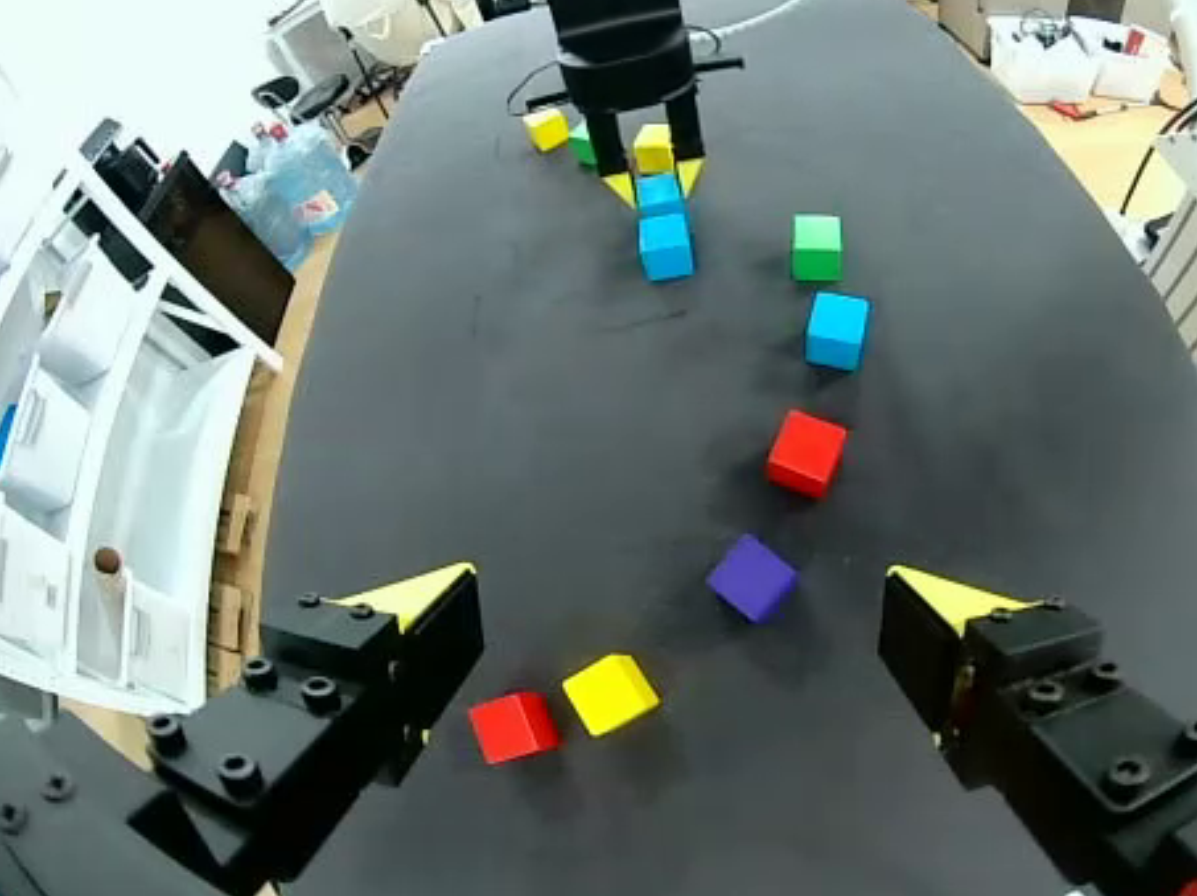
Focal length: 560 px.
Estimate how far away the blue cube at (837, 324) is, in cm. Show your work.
Actual size ≈ 4.2 cm
Opposite edges: (829, 367), (843, 294)
Size in pixels = √((843 - 829)² + (367 - 294)²) = 74 px
Depth = focal length × actual size / size in pixels = 560 × 4.2 / 74 = 31.8 cm
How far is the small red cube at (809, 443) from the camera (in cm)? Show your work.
Actual size ≈ 3.6 cm
Opposite edges: (793, 487), (819, 418)
Size in pixels = √((819 - 793)² + (487 - 418)²) = 74 px
Depth = focal length × actual size / size in pixels = 560 × 3.6 / 74 = 27.2 cm
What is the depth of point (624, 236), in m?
0.401
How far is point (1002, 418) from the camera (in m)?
0.278
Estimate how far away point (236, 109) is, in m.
1.777
